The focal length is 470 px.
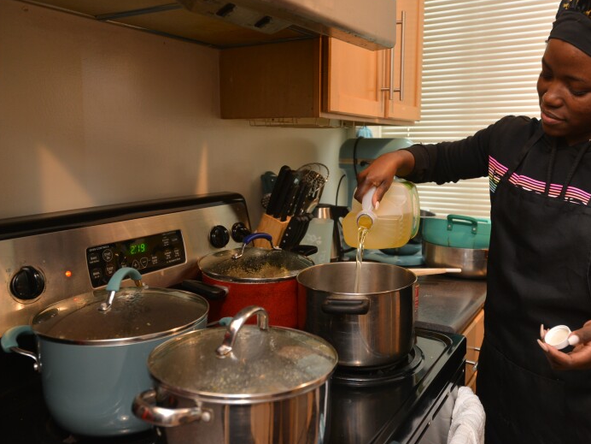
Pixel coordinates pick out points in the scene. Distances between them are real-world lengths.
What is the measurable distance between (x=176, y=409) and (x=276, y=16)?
66 centimetres

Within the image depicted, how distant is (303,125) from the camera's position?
169cm

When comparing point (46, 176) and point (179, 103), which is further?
point (179, 103)

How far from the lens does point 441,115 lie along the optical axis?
7.60ft

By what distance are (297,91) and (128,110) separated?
0.42 metres

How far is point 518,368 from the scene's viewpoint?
3.39ft

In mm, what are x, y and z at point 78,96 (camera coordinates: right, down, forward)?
(-458, -266, 1027)

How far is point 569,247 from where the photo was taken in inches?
36.5

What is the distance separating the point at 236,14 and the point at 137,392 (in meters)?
0.65

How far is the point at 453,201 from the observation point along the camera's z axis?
233 centimetres

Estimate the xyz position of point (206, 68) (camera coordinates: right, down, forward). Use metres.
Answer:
(-0.24, -0.42, 1.31)

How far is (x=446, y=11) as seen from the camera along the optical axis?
2245mm

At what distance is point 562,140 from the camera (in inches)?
39.1

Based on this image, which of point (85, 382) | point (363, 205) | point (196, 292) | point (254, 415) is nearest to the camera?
point (254, 415)

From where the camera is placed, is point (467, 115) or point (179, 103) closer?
point (179, 103)

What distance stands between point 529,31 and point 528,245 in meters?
1.49

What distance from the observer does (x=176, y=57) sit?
1.23 metres

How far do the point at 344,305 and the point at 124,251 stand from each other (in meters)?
0.48

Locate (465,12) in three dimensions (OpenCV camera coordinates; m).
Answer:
(0.81, -1.00, 2.20)

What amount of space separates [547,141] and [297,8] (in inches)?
25.6

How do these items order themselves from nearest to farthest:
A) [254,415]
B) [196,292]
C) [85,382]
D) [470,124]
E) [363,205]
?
[254,415] < [85,382] < [196,292] < [363,205] < [470,124]

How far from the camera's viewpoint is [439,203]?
237cm

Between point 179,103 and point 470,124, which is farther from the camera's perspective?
point 470,124
